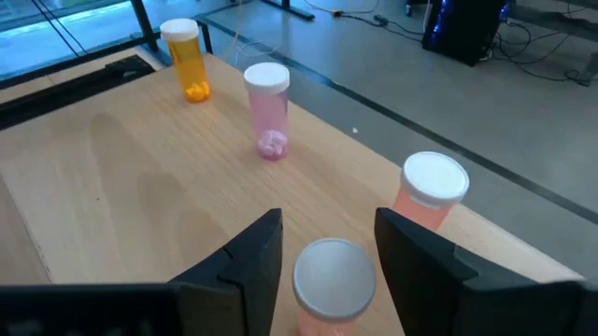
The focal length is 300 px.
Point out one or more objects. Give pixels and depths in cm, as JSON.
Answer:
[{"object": "red bottle", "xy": [334, 286], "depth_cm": 9.2}]

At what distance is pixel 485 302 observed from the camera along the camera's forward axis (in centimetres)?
5.1

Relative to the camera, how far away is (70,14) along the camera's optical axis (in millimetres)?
2759

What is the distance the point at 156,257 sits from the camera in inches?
6.41

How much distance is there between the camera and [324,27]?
106.26 inches

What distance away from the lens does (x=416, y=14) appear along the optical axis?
293.4cm

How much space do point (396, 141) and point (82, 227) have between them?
64.87 inches

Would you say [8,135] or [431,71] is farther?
[431,71]

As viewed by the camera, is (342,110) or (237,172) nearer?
(237,172)

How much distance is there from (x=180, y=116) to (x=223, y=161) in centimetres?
6.7

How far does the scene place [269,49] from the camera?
2.42 m

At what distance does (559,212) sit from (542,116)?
777mm

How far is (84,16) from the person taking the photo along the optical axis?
9.170ft

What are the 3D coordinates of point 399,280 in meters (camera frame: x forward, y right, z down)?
(0.085, 0.027, 0.032)

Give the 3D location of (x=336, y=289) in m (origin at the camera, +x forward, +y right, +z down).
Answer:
(0.091, 0.010, 0.037)

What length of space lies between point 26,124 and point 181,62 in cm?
13.2

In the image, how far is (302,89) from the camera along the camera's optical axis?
6.684 feet

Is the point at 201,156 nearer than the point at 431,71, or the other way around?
the point at 201,156
